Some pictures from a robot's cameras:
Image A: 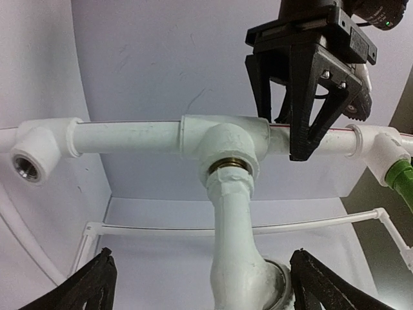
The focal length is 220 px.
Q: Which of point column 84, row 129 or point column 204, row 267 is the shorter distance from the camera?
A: That's point column 84, row 129.
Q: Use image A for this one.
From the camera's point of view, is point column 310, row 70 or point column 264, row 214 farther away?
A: The farther one is point column 264, row 214.
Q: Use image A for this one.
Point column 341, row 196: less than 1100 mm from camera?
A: yes
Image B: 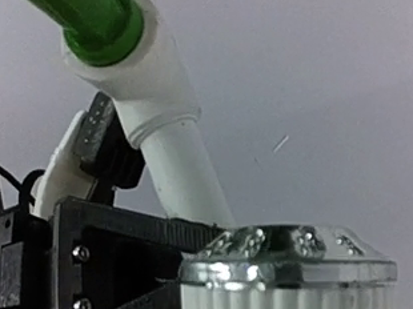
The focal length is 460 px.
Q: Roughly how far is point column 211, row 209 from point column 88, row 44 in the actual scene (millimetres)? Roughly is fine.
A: About 78 mm apart.
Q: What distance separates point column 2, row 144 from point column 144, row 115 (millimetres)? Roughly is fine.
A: It comes to 422 mm.
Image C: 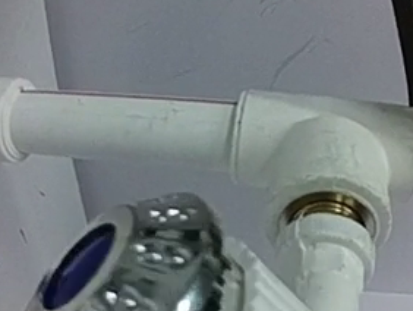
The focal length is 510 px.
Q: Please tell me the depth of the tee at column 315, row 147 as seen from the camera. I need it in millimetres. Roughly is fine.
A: Close to 146 mm.
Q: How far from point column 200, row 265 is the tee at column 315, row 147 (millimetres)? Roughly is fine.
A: It's about 87 mm.
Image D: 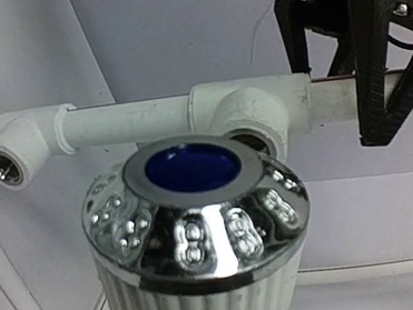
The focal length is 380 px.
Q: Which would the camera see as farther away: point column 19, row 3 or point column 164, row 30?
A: Point column 164, row 30.
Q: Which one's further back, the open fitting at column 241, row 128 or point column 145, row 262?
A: That would be the open fitting at column 241, row 128.
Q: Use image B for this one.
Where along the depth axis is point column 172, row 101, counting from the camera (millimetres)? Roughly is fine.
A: 182 mm from the camera.
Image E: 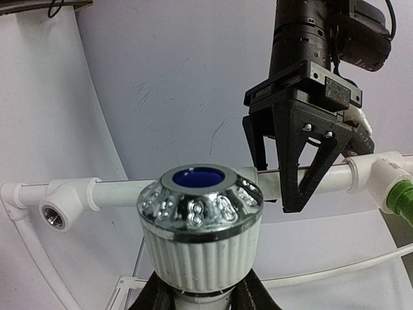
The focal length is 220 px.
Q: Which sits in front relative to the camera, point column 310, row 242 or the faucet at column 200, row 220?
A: I'd say the faucet at column 200, row 220.
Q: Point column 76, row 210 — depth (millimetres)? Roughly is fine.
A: Approximately 180 mm.
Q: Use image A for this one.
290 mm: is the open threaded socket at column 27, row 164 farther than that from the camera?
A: no
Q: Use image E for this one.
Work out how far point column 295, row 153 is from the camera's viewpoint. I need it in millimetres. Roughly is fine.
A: Around 145 mm.
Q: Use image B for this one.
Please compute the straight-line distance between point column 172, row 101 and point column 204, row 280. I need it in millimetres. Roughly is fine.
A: Looks like 126 mm.
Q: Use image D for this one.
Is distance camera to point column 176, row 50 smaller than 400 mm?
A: no
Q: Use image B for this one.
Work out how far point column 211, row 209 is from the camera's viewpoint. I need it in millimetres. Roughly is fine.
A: Somewhere near 180 mm.
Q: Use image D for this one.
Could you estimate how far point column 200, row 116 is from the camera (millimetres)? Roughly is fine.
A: That's 199 mm.
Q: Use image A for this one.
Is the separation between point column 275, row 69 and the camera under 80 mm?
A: no
